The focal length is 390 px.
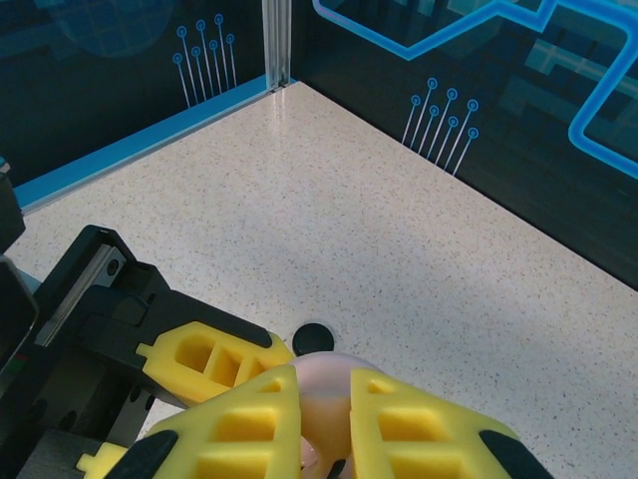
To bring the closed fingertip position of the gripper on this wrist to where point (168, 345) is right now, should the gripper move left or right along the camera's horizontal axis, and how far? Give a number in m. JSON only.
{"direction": "left", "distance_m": 0.048}

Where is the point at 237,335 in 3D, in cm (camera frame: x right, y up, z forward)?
(-2.6, -2.9, 12.4)

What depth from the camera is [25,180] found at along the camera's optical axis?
1.968 feet

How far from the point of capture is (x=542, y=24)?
1.515ft

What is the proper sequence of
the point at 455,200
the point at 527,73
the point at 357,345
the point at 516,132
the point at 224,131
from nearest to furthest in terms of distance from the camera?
the point at 357,345
the point at 527,73
the point at 516,132
the point at 455,200
the point at 224,131

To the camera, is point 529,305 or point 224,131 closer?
point 529,305

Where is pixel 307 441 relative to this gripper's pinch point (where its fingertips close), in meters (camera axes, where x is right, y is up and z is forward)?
(-0.005, -0.014, 0.002)

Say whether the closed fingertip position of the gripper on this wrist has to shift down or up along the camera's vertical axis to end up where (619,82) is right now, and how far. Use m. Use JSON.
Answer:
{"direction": "up", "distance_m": 0.218}

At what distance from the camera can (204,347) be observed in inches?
4.87

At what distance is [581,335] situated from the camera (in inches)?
19.71

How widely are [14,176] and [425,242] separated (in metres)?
0.627

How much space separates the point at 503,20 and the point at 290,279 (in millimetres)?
429

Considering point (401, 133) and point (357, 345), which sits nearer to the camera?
point (357, 345)

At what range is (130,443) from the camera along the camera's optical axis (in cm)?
15.0

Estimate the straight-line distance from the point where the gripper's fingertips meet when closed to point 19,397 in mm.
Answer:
85

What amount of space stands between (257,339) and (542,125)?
54.5 cm

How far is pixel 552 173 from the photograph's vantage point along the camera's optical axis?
54.8 cm

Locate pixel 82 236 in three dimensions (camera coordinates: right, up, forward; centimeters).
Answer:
(-8.1, 0.3, 13.1)

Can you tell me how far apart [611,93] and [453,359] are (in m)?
0.363

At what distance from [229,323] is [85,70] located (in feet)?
2.015

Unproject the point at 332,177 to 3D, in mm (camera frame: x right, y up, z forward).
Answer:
(20, 109, 643)

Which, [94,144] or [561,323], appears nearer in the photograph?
[561,323]

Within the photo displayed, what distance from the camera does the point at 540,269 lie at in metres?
0.560

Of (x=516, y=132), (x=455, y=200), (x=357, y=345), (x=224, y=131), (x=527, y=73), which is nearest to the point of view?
(x=357, y=345)

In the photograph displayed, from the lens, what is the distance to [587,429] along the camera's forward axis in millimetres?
431

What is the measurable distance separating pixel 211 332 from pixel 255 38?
770 mm

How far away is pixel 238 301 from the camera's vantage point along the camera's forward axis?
495 mm
